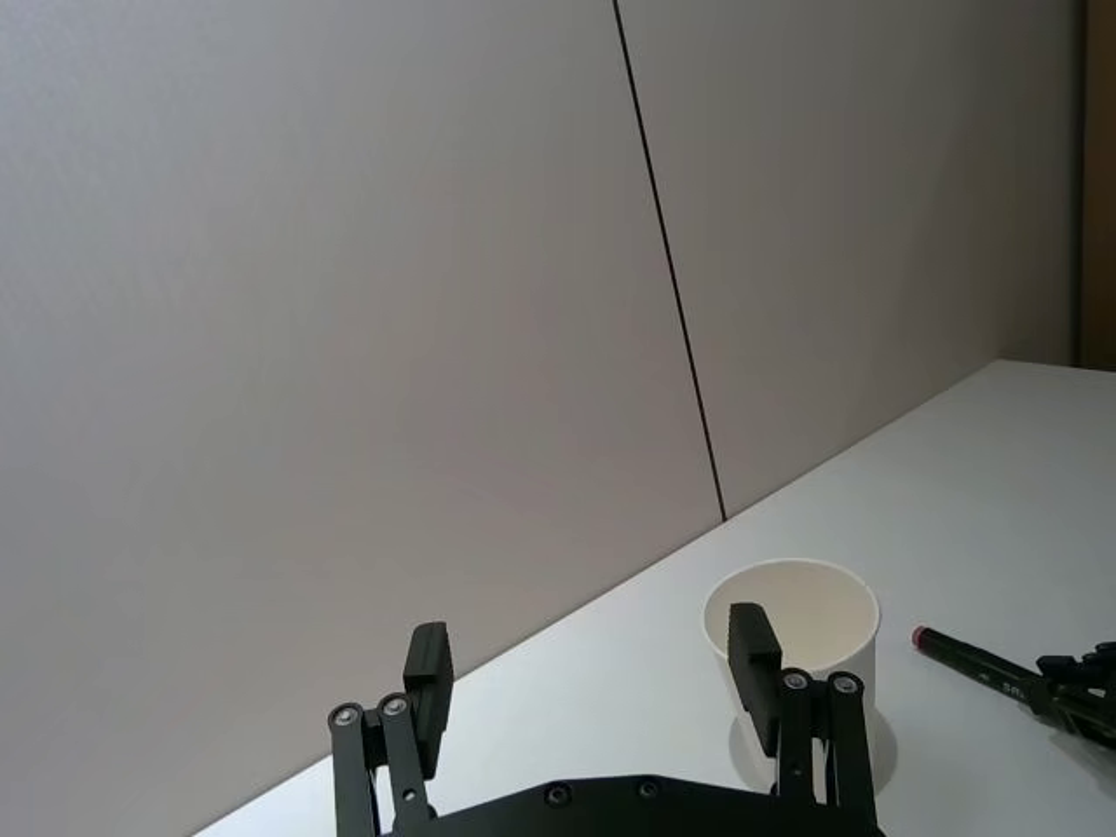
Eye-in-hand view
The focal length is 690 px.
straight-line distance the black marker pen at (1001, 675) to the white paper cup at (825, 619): 11.7 cm
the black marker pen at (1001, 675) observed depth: 39.1 cm
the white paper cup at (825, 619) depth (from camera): 37.3 cm
